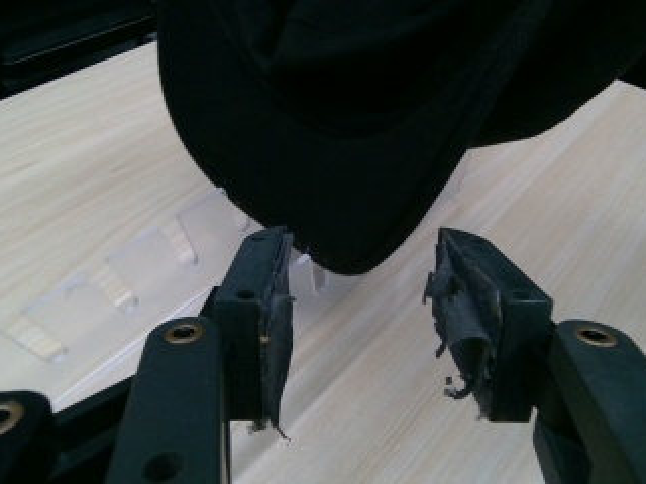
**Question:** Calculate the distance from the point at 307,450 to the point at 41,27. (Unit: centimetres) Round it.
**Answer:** 111

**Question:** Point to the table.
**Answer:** 19,200

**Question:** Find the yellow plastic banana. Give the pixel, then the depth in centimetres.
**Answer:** yellow plastic banana not found

